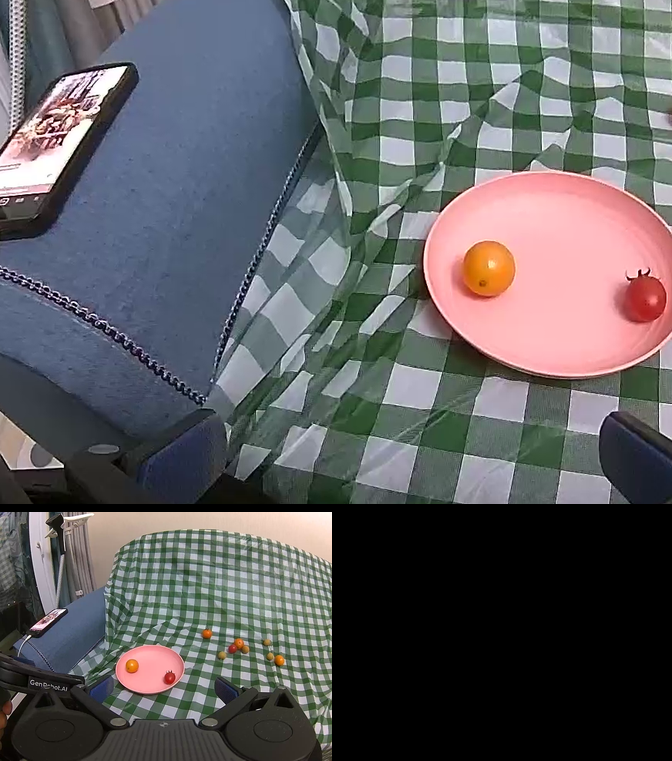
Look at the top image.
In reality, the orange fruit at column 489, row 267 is 0.039 metres wide.
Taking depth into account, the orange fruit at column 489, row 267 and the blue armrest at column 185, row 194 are 0.207 metres apart.
